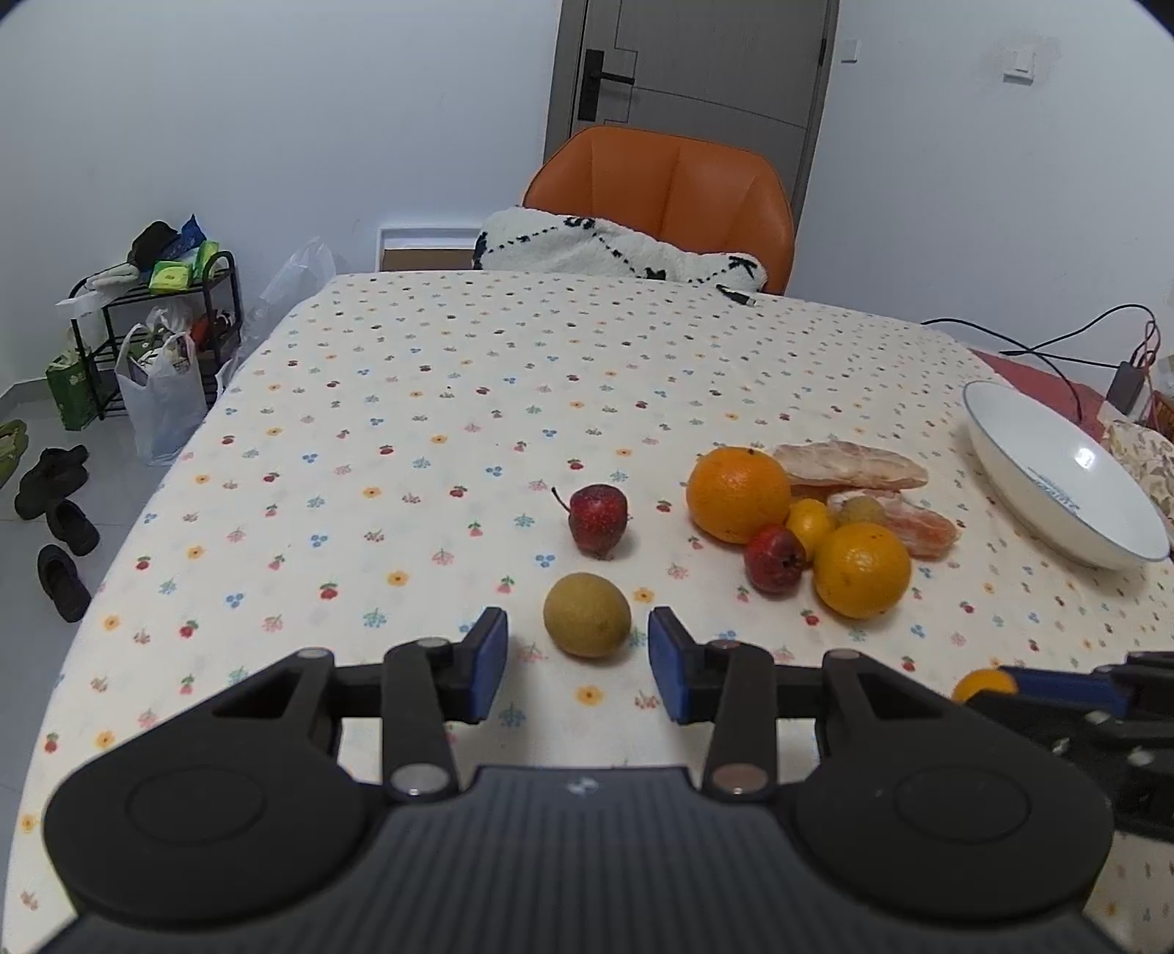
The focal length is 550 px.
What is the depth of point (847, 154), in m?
1.330
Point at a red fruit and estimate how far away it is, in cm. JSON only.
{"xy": [776, 558], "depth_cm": 19.6}
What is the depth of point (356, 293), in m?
0.418
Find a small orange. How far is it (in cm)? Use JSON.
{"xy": [735, 492], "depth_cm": 21.0}
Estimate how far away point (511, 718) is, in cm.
15.4
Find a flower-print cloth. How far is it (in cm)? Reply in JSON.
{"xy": [360, 494], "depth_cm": 22.3}
